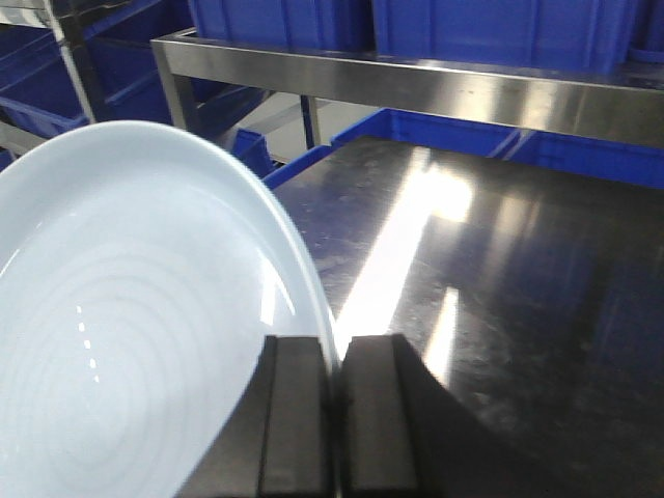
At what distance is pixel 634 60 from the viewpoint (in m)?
0.589

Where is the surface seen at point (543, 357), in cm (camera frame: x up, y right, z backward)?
(-9.6, 16.1, -39.7)

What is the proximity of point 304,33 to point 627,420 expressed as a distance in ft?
2.133

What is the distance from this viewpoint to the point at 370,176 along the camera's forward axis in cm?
64.4

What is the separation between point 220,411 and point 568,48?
55.7 cm

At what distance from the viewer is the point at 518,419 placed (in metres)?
0.357

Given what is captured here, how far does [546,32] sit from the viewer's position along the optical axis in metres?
0.588

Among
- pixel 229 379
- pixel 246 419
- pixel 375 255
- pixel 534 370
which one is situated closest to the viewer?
pixel 246 419

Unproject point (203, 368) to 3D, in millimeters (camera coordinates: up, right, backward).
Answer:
(-56, -53, -213)

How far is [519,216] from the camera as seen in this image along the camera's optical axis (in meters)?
0.532

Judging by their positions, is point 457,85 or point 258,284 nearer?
point 258,284

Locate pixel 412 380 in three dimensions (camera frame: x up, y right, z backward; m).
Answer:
(-0.027, 0.015, -0.095)

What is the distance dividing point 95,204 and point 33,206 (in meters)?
0.029

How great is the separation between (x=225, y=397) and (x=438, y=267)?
0.333 metres

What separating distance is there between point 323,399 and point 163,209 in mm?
166

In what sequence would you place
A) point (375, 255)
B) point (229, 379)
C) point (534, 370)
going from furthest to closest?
point (375, 255), point (534, 370), point (229, 379)

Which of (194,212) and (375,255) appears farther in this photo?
(375,255)

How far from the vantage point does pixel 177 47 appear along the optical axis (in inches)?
37.05

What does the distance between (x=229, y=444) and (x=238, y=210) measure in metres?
0.140

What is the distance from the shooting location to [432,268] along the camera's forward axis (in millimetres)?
502

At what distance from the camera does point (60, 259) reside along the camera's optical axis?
0.247 m

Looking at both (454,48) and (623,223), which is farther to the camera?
(454,48)

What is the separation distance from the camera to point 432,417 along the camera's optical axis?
0.084m
